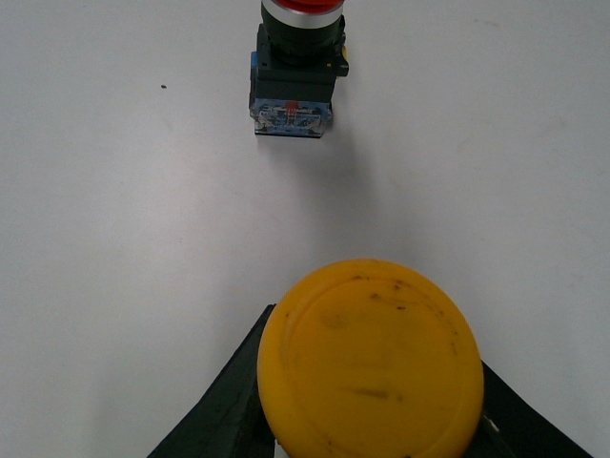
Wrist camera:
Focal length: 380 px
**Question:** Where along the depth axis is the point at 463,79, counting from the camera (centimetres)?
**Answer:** Along the camera's viewing axis, the point at 463,79 is 21.1 cm out.

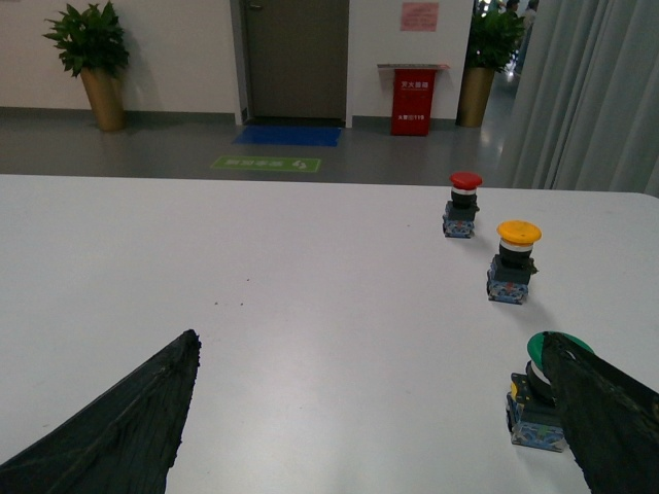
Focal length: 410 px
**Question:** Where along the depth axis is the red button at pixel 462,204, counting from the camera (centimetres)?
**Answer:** Along the camera's viewing axis, the red button at pixel 462,204 is 48.5 cm out.

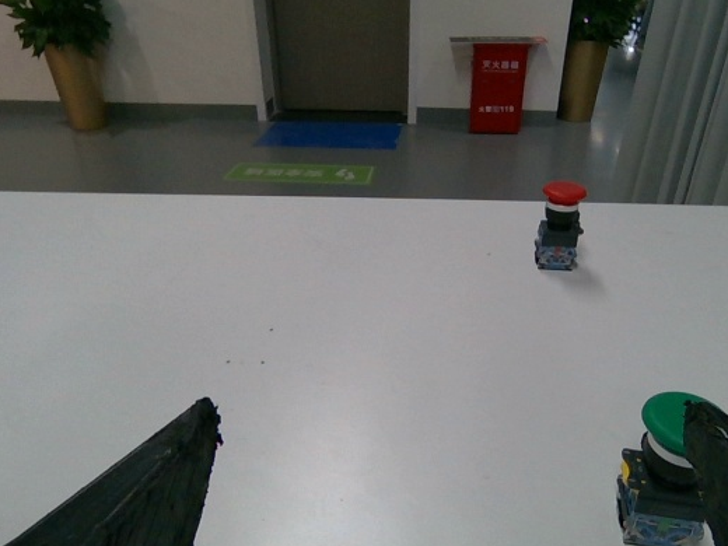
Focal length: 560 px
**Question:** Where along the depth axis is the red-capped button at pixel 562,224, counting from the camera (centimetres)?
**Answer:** Along the camera's viewing axis, the red-capped button at pixel 562,224 is 48.4 cm out.

